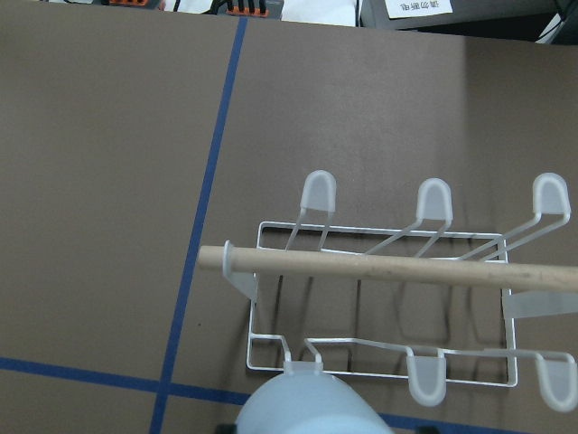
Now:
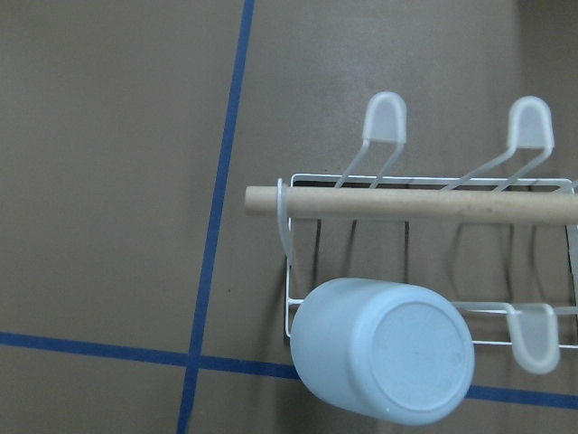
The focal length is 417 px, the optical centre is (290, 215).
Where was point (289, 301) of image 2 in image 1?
[251, 335]
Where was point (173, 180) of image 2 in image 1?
[156, 223]
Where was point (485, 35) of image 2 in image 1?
[435, 104]
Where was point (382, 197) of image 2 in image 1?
[306, 259]
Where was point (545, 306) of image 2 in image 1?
[438, 351]
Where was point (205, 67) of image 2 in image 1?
[190, 124]
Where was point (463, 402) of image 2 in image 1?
[403, 433]
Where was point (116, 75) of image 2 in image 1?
[111, 128]
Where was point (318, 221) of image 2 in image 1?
hidden
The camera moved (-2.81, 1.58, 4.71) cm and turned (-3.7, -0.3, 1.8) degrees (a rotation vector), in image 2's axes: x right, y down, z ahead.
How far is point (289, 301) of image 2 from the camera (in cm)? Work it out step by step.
Match in image 1: (251, 335)
Lens distortion: small
Without the rotation = (251, 335) rotated by (3.7, 0.3, -1.8) degrees = (257, 307)
Shift in x = 257 - 289 = -32 px
Pixels from centre = 257 - 290 = -33 px
Depth = (focal length * move right - pixels from centre * move ahead) / shift = (417 * (-2.81) - (-33) * 4.71) / (-32) = (-1171.77 - (-155.43)) / (-32) = -1016.34 / (-32) = 31.8 cm
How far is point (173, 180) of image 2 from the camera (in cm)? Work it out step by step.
Match in image 1: (156, 223)
Lens distortion: small
Without the rotation = (156, 223) rotated by (3.7, 0.3, -1.8) degrees = (158, 200)
Shift in y = 200 - 180 = 20 px
Pixels from centre = 200 - 215 = -15 px
Depth = (focal length * move down - pixels from centre * move ahead) / shift = (417 * 1.58 - (-15) * 4.71) / 20 = (658.86 - (-70.65)) / 20 = 729.51 / 20 = 36.5 cm
